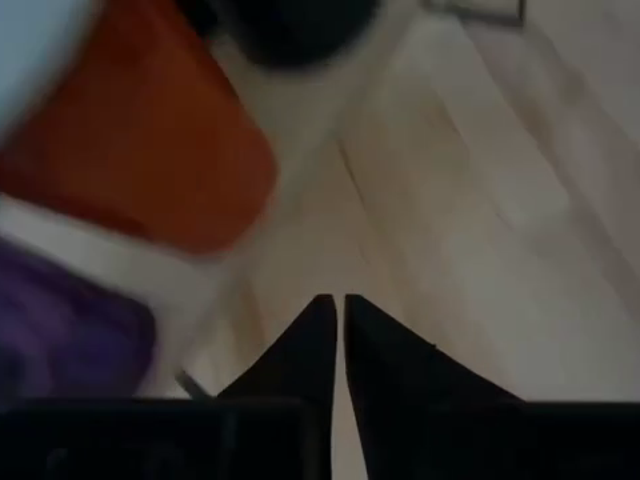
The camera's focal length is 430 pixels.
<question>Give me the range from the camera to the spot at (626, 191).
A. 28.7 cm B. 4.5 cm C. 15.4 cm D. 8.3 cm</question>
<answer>A.</answer>
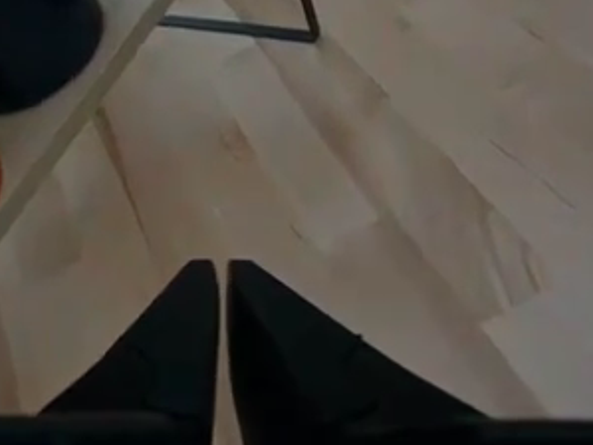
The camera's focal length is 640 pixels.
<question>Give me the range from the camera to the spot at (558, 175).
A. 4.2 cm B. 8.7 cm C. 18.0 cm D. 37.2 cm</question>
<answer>D.</answer>
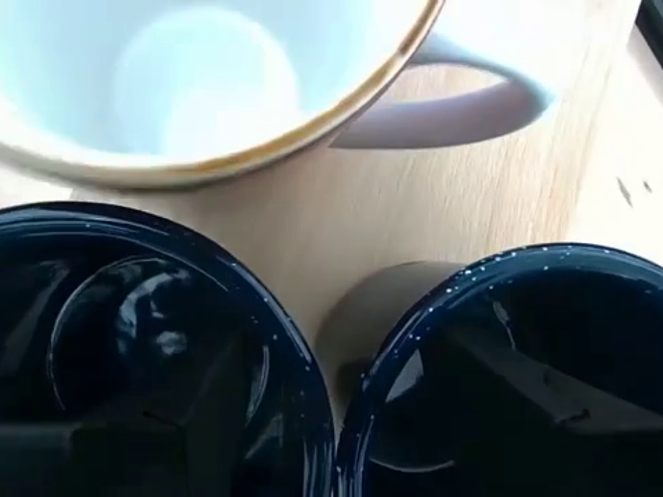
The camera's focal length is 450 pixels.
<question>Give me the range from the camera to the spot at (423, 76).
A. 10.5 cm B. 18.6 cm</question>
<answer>B.</answer>
